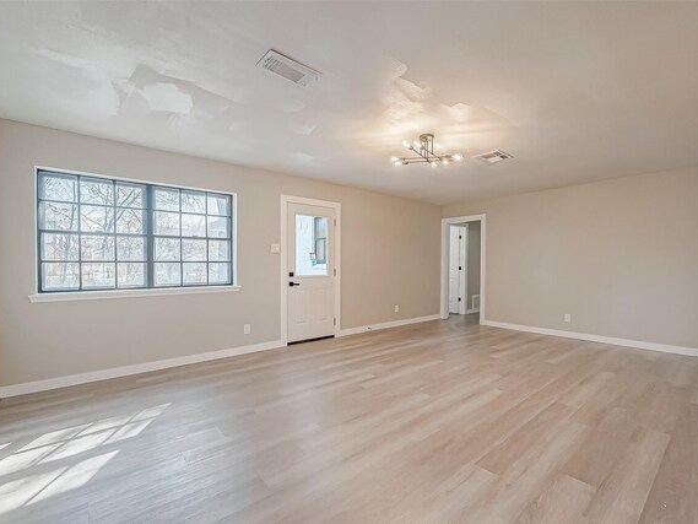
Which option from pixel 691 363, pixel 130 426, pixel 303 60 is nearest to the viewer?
pixel 303 60

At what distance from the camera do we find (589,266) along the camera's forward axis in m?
5.07

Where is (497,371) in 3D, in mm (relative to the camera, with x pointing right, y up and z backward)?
(1683, -1232, -3654)

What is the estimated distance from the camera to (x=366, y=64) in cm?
213

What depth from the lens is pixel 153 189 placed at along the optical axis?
3925 mm

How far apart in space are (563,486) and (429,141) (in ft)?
9.75

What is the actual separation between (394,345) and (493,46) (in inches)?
152

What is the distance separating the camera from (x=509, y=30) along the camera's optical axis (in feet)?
5.88

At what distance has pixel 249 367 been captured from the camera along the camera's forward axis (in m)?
3.88

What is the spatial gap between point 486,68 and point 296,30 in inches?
48.6

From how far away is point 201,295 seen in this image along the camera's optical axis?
164 inches

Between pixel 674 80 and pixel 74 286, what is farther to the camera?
pixel 74 286

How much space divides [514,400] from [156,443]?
283 centimetres

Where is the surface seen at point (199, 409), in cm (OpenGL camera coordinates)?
(-124, -122, -280)

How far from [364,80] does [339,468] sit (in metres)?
2.53

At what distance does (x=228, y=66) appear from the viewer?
2193mm

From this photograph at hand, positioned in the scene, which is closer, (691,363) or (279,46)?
(279,46)

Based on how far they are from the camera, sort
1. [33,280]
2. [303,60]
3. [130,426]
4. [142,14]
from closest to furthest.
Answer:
[142,14]
[303,60]
[130,426]
[33,280]

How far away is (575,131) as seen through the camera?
310 cm

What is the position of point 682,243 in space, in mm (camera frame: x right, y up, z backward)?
(4474, 246, -4231)

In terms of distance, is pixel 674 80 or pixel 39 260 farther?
pixel 39 260

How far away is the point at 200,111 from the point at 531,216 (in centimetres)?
540

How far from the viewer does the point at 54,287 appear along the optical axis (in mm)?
3402
